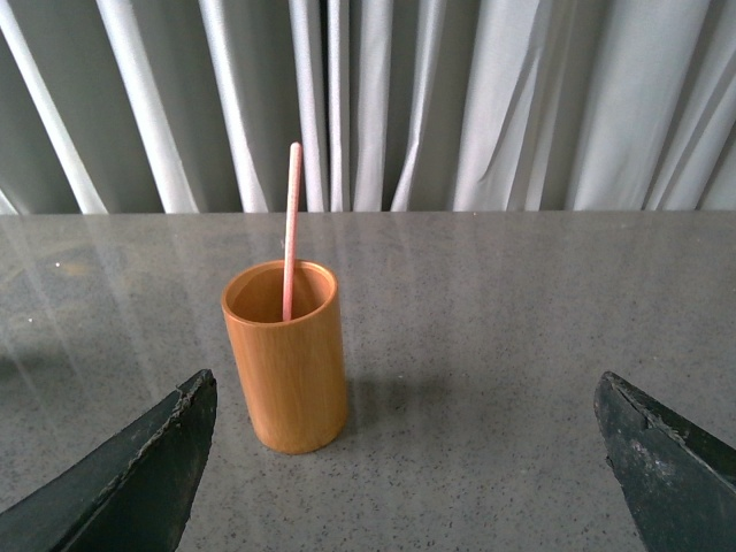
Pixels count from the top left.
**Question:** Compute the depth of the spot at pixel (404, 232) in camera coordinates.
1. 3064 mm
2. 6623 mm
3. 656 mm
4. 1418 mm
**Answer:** 3.

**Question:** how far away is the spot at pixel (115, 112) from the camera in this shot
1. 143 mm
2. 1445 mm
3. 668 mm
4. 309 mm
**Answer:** 3.

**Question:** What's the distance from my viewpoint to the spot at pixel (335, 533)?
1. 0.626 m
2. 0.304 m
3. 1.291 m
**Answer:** 2.

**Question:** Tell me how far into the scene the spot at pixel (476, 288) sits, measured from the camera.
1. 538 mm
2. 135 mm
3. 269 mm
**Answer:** 1.

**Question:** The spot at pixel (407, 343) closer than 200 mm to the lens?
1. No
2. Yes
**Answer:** 1.

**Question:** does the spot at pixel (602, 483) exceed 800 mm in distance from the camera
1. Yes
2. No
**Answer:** 2.

